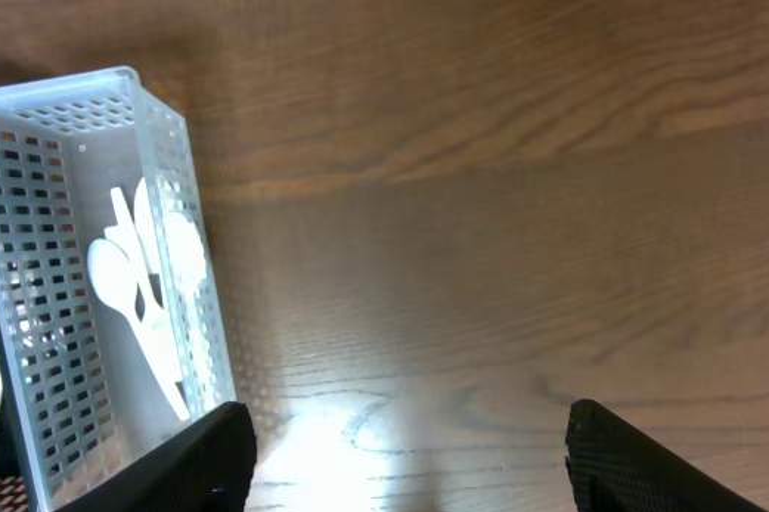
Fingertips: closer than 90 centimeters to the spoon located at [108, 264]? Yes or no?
yes

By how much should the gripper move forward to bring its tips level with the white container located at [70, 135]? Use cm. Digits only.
32.2

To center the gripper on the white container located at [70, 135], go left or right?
left

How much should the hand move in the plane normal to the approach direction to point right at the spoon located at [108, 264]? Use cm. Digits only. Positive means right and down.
[-24.5, 9.4]

